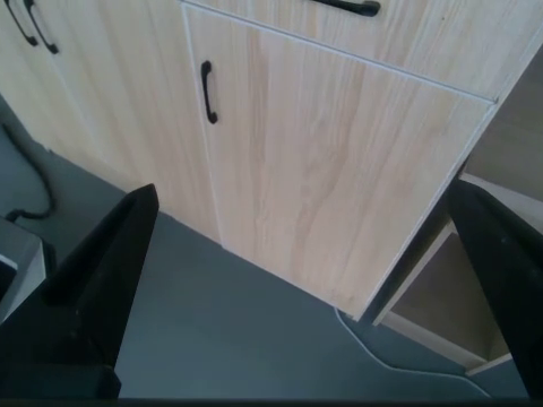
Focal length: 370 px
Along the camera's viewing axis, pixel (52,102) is 104.4 centimetres out.
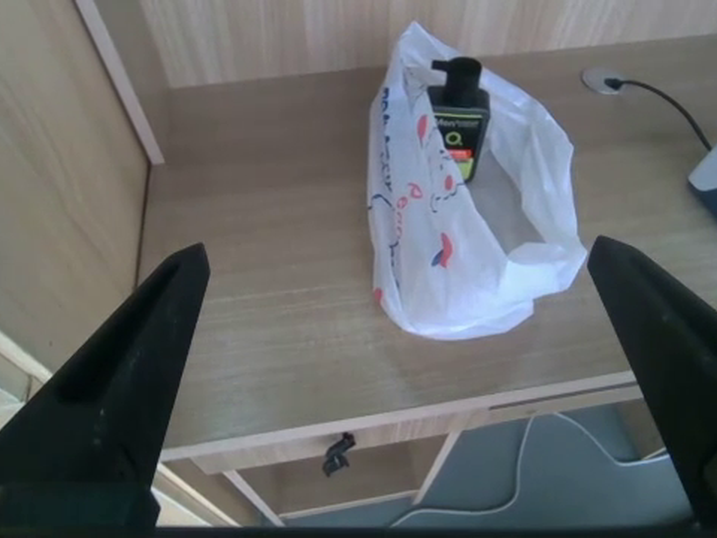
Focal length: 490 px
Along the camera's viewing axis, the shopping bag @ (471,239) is 34.4 centimetres out.
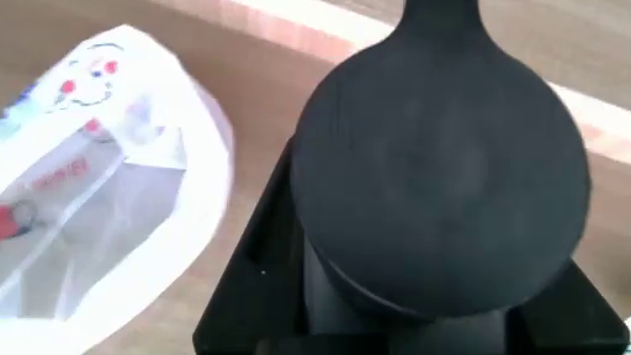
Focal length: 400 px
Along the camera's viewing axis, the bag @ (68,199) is 44.2 centimetres out.
